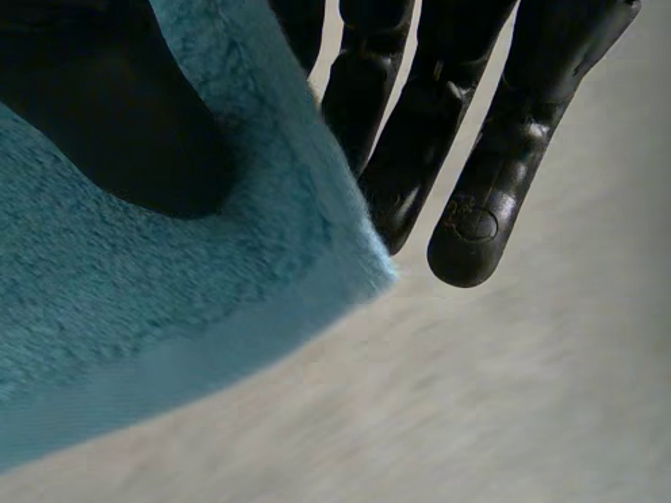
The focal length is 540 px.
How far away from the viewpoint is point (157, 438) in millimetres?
511

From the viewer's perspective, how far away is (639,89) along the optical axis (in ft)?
2.611

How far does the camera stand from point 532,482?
757 millimetres

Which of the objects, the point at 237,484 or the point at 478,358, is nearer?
the point at 237,484

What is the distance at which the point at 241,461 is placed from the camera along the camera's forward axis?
0.558 meters

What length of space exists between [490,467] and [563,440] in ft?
0.407

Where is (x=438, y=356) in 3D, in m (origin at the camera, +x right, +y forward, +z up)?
(0.133, 0.695, -0.136)

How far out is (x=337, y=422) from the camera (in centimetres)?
61.9

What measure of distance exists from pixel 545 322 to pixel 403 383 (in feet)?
0.803

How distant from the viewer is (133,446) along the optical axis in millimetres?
499

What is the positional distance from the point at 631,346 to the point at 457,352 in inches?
11.84

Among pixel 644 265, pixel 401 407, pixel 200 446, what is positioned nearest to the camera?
pixel 200 446

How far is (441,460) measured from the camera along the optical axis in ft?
2.292

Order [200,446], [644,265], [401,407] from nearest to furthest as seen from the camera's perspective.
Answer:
[200,446] → [401,407] → [644,265]

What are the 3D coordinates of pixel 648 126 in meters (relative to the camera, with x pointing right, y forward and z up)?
(0.454, 0.809, 0.181)

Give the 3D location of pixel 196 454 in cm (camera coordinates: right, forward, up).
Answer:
(-14.3, 53.2, -21.0)

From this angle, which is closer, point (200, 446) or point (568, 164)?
point (200, 446)

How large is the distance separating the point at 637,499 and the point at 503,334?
35.8cm

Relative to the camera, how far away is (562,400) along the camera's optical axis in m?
0.777

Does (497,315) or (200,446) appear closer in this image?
(200,446)

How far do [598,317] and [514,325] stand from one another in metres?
0.144

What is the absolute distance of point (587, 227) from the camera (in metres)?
0.790

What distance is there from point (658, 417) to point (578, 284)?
25.7 cm
